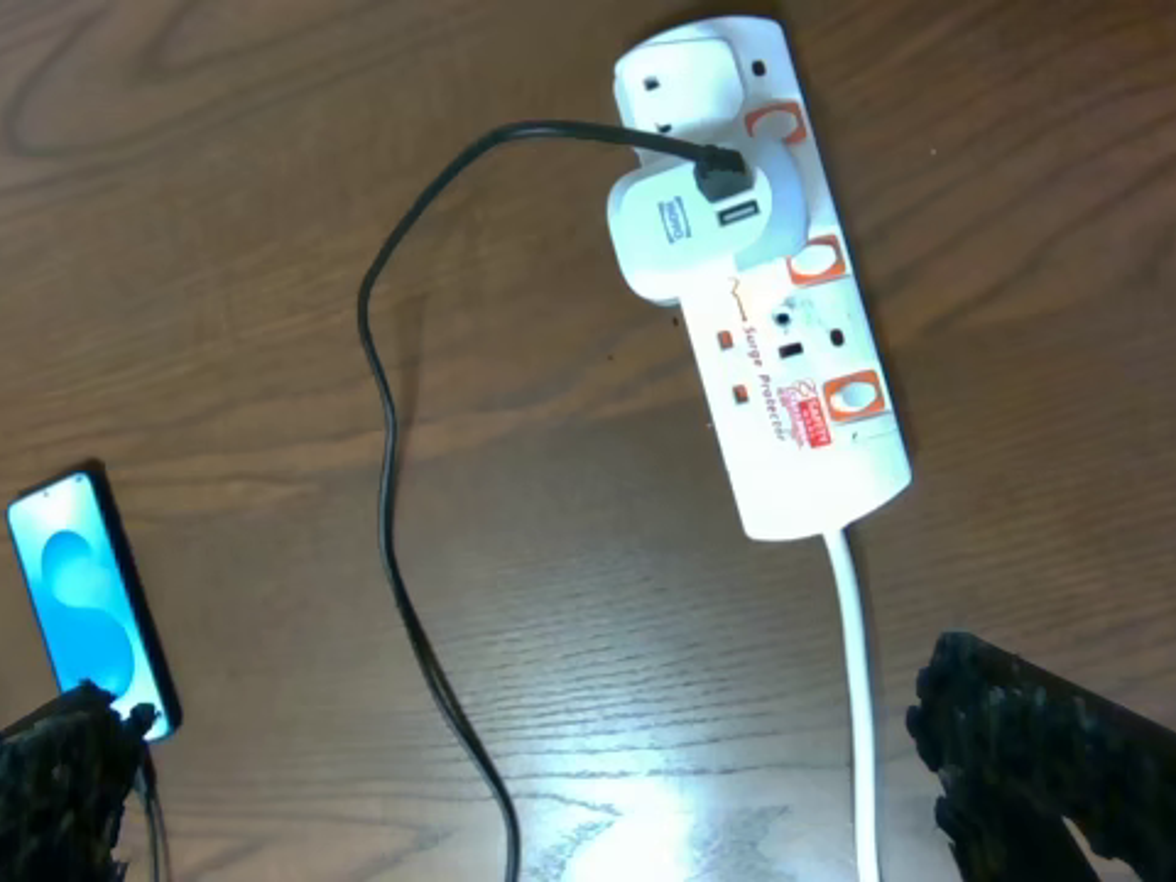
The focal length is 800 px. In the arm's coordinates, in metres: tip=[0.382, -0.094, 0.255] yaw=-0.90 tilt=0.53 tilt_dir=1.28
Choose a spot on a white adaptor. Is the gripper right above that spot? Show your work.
White adaptor: at (746, 258)
Where the gripper would land: (687, 517)
Offset right in the image ≈ 0.026 m
Offset up in the image ≈ 0.100 m
Image right, in the arm's axes = (cos(yaw), sin(yaw)) = (cos(-0.90), sin(-0.90)) = (0.622, -0.783)
Image up, in the arm's axes = (-sin(yaw), cos(yaw)) = (0.783, 0.622)
Move = offset right × image right + offset up × image up = 0.026 × (0.622, -0.783) + 0.100 × (0.783, 0.622) = (0.094, 0.042) m
Target = tip + move = (0.382, -0.094) + (0.094, 0.042) = (0.476, -0.052) m
Distance to move = √(0.094² + 0.042²) = 0.103 m
Lined up (within 0.02 m)? 0.103 ≥ 0.02, so no
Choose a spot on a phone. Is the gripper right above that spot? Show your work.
Phone: at (64, 523)
Where the gripper would land: (687, 517)
Offset right in the image ≈ -0.348 m
Offset up in the image ≈ -0.015 m
Image right, in the arm's axes = (cos(yaw), sin(yaw)) = (cos(-0.90), sin(-0.90)) = (0.622, -0.783)
Image up, in the arm's axes = (-sin(yaw), cos(yaw)) = (0.783, 0.622)
Move = offset right × image right + offset up × image up = -0.348 × (0.622, -0.783) + (-0.015) × (0.783, 0.622) = (-0.228, 0.263) m
Target = tip + move = (0.382, -0.094) + (-0.228, 0.263) = (0.154, 0.169) m
Distance to move = √((-0.228)² + 0.263²) = 0.348 m
Lined up (within 0.02 m)? 0.348 ≥ 0.02, so no
